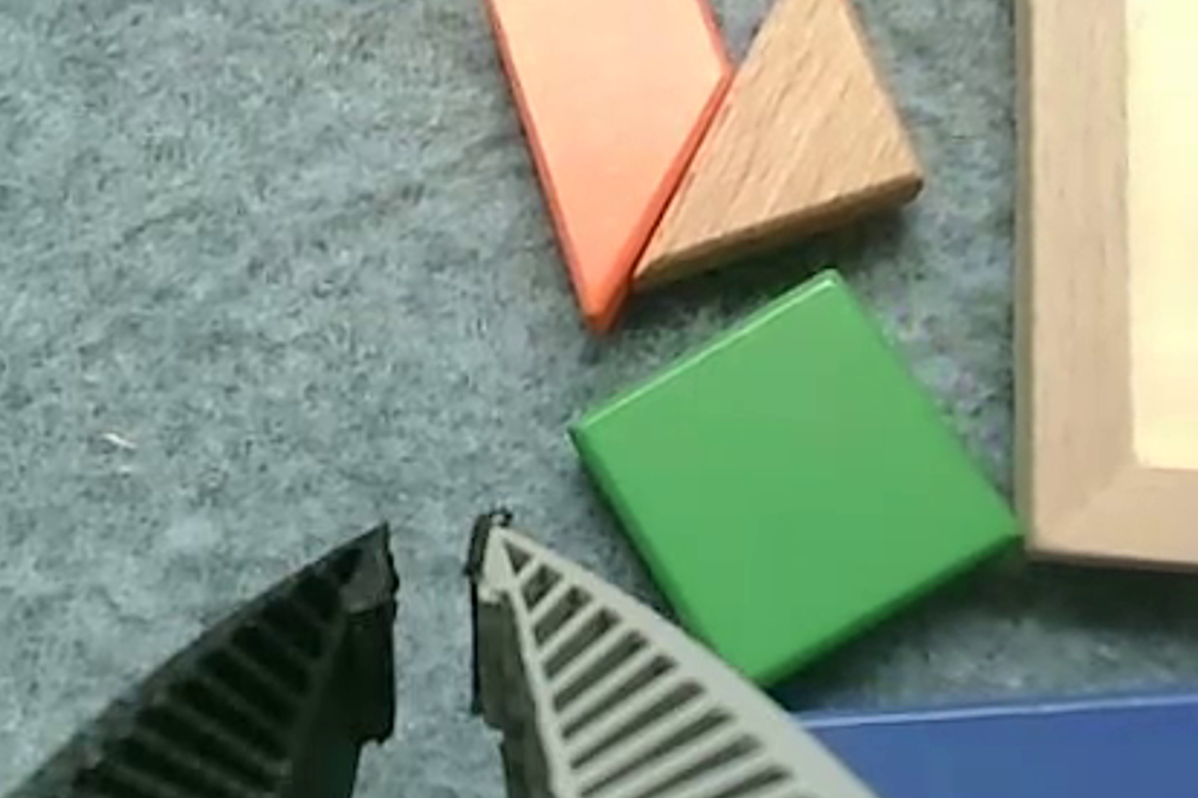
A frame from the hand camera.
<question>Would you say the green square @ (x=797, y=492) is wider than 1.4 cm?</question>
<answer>yes</answer>
